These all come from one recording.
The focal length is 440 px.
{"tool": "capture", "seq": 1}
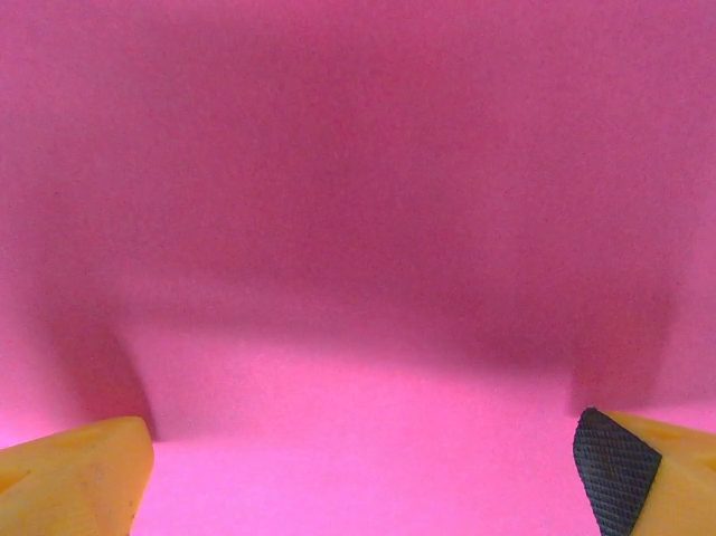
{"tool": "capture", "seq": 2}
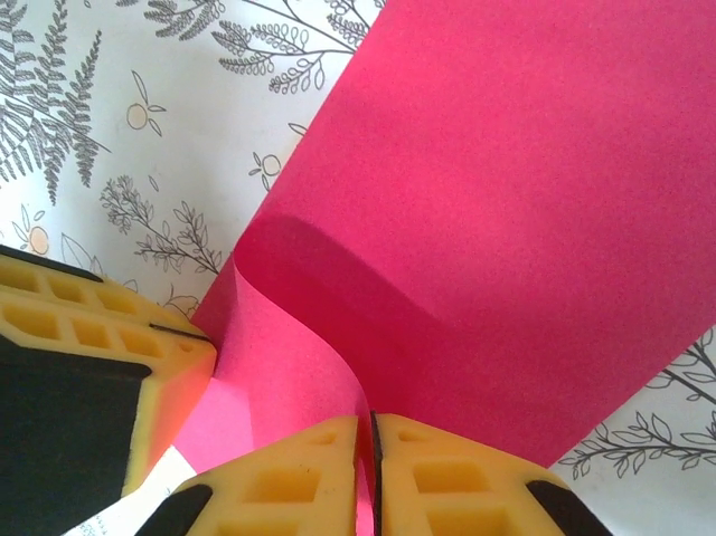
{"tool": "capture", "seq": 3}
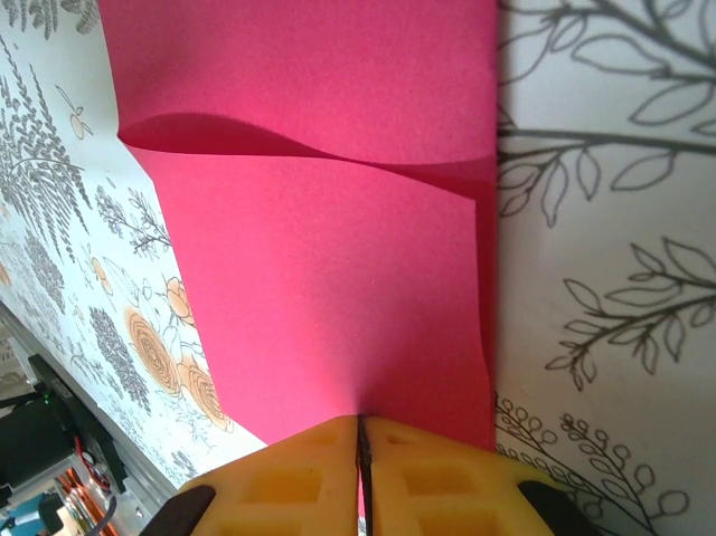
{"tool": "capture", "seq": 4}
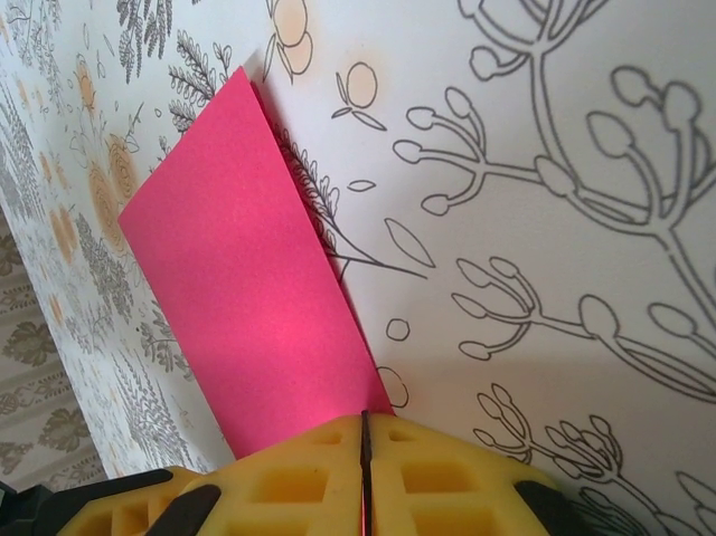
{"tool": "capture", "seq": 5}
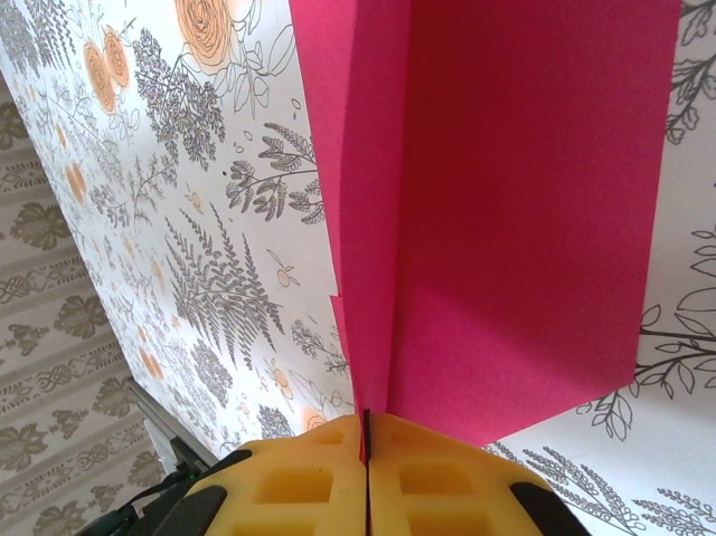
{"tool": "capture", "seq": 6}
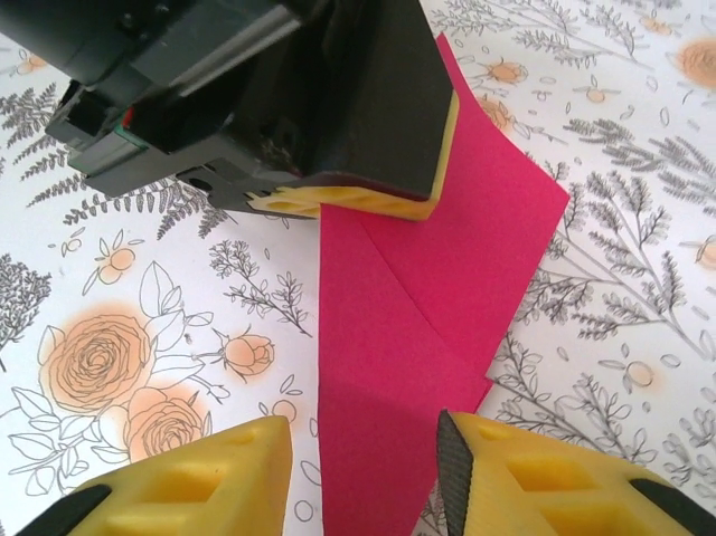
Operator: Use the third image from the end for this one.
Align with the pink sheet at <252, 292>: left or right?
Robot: Left.
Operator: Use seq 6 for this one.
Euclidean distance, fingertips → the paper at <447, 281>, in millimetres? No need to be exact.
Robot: 89 mm.
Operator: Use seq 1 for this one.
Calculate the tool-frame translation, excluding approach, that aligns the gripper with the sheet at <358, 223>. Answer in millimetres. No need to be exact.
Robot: Left by 2 mm, then up by 45 mm.
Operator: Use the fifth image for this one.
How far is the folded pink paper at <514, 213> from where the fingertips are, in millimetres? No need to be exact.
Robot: 56 mm.
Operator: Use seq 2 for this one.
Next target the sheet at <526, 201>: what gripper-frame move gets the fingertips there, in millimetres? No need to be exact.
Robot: Right by 35 mm, then up by 45 mm, then forward by 22 mm.
